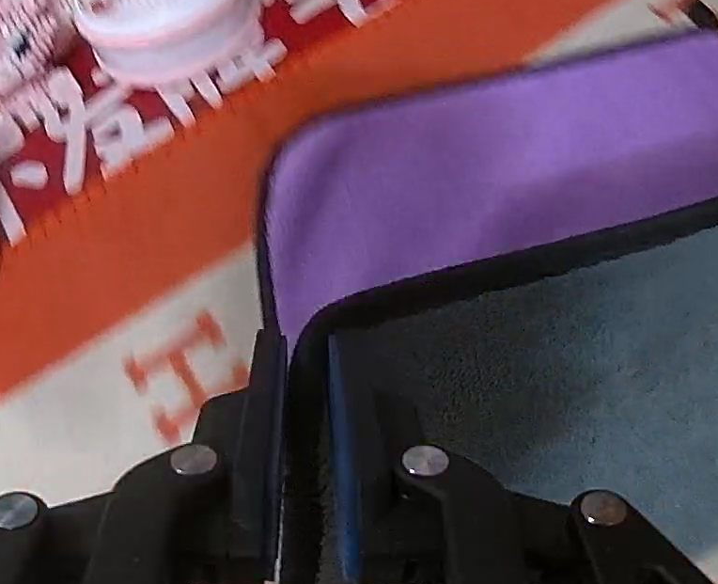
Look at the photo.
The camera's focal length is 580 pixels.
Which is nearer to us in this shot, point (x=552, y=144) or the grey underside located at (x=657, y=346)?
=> the grey underside located at (x=657, y=346)
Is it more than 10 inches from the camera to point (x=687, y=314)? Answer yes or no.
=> no
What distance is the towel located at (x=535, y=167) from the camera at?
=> approximately 9.9 inches
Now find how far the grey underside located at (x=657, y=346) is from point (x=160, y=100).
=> approximately 10.5 inches
